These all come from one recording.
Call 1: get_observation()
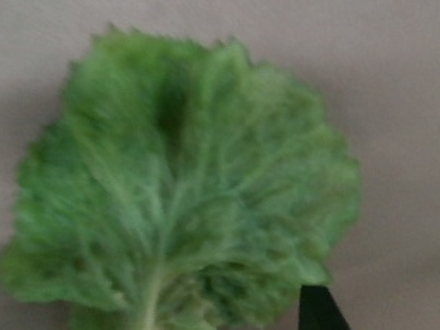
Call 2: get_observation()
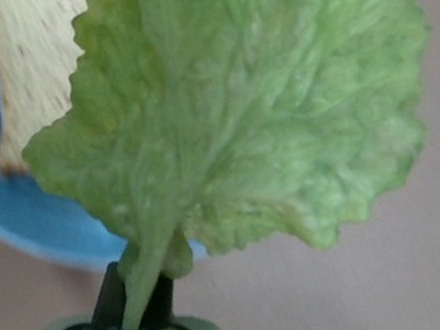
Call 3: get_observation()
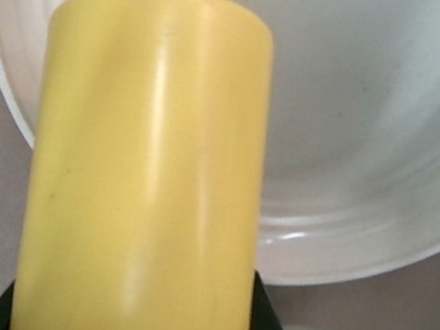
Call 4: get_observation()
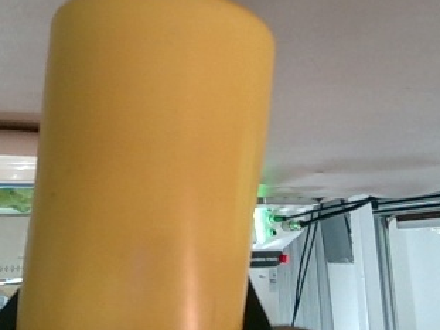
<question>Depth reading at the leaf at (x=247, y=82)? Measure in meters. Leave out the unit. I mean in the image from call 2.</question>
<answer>0.130</answer>
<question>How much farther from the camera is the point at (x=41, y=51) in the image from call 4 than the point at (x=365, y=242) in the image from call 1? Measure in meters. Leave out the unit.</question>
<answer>0.042</answer>
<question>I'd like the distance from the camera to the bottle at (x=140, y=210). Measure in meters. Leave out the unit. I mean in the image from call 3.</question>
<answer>0.109</answer>
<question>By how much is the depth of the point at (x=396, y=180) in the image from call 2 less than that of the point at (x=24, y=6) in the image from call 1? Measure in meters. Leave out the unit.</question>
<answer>0.041</answer>
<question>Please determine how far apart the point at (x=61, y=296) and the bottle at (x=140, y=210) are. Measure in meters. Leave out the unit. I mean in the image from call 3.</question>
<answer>0.023</answer>
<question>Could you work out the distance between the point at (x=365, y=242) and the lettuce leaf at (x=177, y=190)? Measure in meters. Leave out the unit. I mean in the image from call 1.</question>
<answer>0.080</answer>
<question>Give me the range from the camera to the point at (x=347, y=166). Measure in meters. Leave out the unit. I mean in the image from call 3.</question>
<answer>0.212</answer>
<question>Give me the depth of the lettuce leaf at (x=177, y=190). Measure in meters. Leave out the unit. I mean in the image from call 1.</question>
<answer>0.192</answer>
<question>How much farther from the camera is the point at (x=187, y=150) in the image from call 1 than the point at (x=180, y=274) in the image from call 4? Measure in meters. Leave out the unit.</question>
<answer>0.077</answer>
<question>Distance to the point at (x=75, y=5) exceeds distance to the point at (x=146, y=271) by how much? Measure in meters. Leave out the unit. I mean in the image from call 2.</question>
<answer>0.079</answer>
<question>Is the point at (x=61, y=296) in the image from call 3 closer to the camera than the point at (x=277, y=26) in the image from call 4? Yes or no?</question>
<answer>yes</answer>
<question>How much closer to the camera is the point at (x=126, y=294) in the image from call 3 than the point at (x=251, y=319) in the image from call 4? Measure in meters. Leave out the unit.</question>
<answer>0.028</answer>
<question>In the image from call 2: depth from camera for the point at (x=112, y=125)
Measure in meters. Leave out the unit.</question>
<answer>0.133</answer>
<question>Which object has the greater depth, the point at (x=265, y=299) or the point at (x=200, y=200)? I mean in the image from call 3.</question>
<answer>point at (x=265, y=299)</answer>
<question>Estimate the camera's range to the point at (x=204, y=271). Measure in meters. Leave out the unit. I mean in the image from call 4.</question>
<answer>0.116</answer>
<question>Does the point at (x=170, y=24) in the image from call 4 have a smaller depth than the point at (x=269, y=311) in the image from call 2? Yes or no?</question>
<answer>yes</answer>
